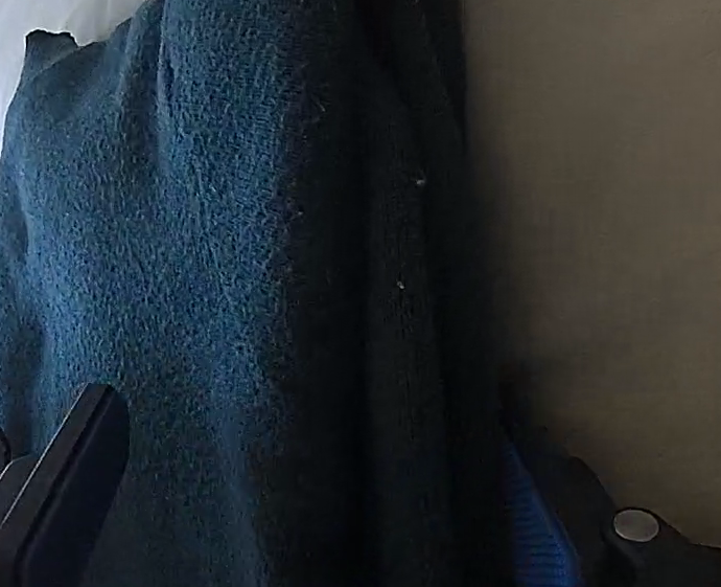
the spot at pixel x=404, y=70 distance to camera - 12.0 cm.
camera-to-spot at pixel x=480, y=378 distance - 11.5 cm.
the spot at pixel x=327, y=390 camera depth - 10.8 cm.
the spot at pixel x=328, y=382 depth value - 10.8 cm.
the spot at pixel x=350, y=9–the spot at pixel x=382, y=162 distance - 3.3 cm.
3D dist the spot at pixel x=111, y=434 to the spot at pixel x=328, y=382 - 4.3 cm.
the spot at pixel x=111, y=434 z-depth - 11.3 cm.
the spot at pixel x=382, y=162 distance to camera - 11.3 cm.
